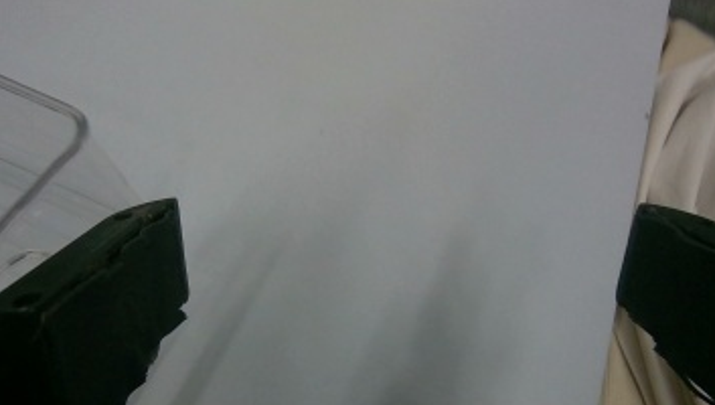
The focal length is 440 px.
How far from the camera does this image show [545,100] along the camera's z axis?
0.758 feet

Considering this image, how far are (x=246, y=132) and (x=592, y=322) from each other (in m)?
0.174

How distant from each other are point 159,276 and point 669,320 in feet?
0.300

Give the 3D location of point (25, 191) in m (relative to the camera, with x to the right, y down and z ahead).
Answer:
(-0.146, -0.005, 0.193)

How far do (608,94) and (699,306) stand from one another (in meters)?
0.197

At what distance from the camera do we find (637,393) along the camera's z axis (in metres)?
0.196

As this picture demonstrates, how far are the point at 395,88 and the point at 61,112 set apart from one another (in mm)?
166

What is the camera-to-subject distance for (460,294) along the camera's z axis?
180 mm

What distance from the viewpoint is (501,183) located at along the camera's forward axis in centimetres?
20.6

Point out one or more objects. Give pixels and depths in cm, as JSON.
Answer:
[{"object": "bare board", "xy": [402, 292], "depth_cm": 17.9}]

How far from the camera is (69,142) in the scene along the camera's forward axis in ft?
0.677

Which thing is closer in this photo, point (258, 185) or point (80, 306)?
point (80, 306)

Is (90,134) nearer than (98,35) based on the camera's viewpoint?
Yes

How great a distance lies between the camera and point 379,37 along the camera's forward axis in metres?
0.248

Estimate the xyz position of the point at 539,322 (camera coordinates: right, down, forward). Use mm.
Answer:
(73, 48, 175)

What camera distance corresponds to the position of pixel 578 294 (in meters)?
0.181

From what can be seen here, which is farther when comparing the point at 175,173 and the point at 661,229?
the point at 175,173

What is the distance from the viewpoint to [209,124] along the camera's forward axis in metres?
0.214
